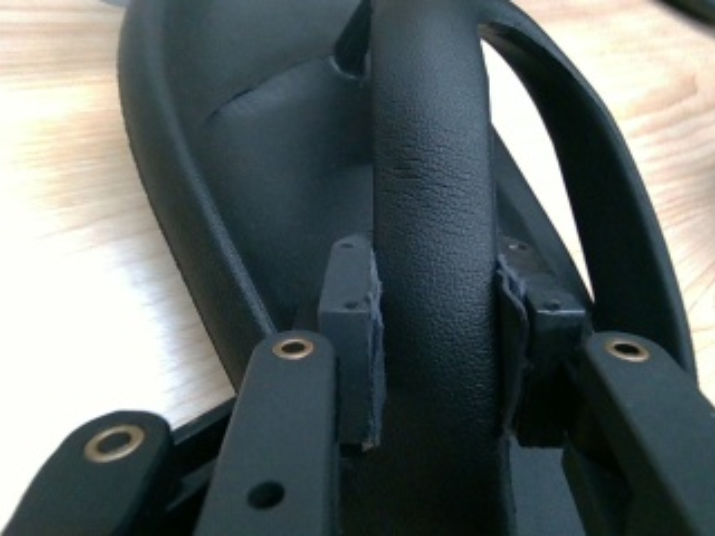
If you measured from the camera, would the surface at (557,188) or the surface at (494,474) be closer? -> The surface at (494,474)
Tell me: the surface at (561,349) or the surface at (204,32), which is nearer the camera? -> The surface at (561,349)
Quick one: depth of the surface at (132,289)? (Unit: centimetres) -> 15.2 cm
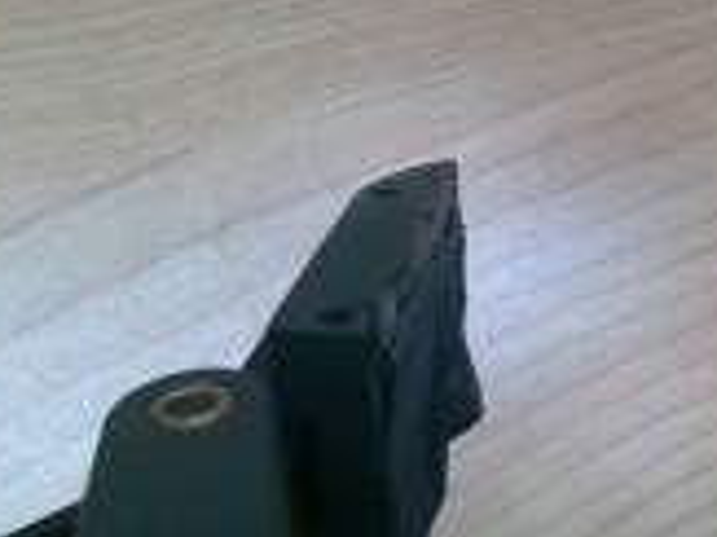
If you measured from the camera, would the surface at (90,433) or the surface at (670,41) be closer? -> The surface at (90,433)
Tell me: the surface at (292,433) or the surface at (666,446), which is nearer the camera? -> The surface at (292,433)
Quick one: depth of the surface at (81,68)? (Unit: centimetres) -> 15.7 cm
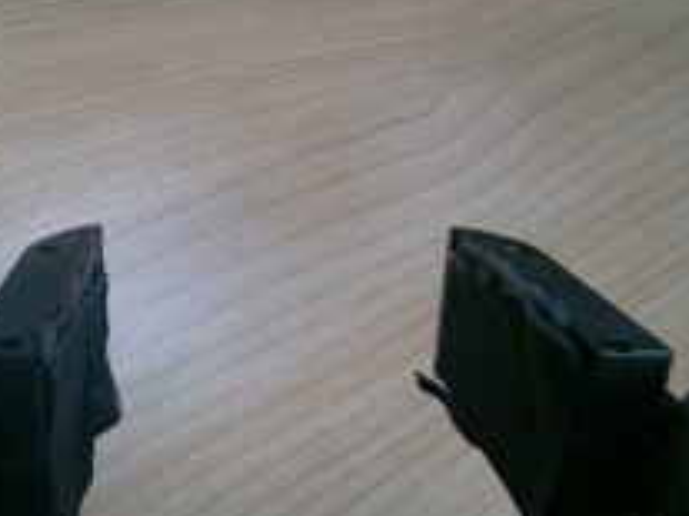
If you measured from the camera, would the surface at (344,4) or the surface at (584,391) be closer? -> The surface at (584,391)
Tell me: the surface at (251,181) or the surface at (580,261), which is nearer the camera? -> The surface at (251,181)
Quick one: depth of the surface at (674,444)? (Unit: centimetres) -> 7.7 cm
